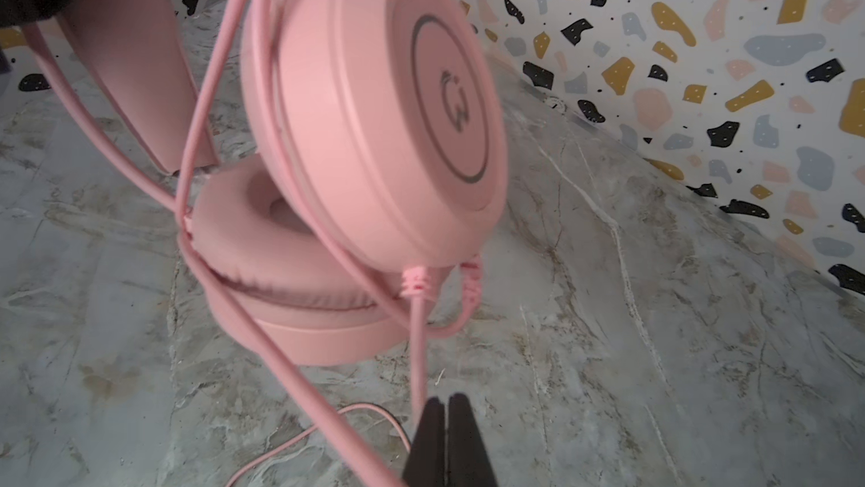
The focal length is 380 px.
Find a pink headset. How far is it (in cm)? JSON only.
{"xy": [373, 47], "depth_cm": 9.4}
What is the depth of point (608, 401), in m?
0.407
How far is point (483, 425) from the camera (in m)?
0.384
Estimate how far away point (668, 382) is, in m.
0.422
